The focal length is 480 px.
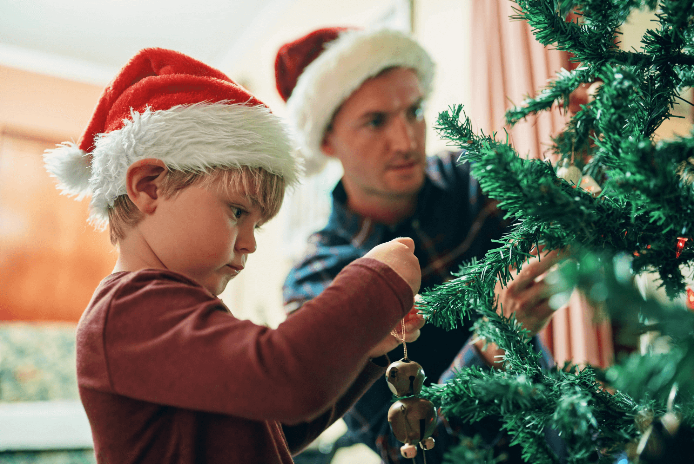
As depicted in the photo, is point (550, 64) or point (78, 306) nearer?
point (550, 64)

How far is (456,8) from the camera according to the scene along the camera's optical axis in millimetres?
1704

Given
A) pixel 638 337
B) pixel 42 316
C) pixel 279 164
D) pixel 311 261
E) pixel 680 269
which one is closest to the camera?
pixel 638 337

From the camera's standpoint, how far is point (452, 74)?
1733mm

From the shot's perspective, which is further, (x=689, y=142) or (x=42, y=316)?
(x=42, y=316)

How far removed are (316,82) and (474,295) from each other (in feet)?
3.17

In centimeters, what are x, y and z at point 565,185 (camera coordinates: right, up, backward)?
(19, 4, -42)

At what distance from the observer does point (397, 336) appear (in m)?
0.57

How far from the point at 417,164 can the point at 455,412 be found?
77 cm

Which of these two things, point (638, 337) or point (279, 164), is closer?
point (638, 337)

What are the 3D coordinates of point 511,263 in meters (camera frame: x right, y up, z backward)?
(0.16, -0.03, -0.47)

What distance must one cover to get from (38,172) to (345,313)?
4149 millimetres

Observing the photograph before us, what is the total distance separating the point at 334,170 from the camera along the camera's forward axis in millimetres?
2410

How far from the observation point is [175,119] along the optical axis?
1.97ft

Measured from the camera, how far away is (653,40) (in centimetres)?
43

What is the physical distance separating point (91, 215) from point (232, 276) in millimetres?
216

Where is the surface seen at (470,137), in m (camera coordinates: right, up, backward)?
(0.11, 0.09, -0.43)

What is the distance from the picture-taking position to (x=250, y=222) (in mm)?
608

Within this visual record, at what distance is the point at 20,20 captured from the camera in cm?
337

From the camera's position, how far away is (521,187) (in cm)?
34

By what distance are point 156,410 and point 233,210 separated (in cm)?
24

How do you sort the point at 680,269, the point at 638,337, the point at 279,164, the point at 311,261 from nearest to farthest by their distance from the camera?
the point at 638,337 < the point at 680,269 < the point at 279,164 < the point at 311,261

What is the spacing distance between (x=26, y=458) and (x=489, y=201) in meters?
2.90
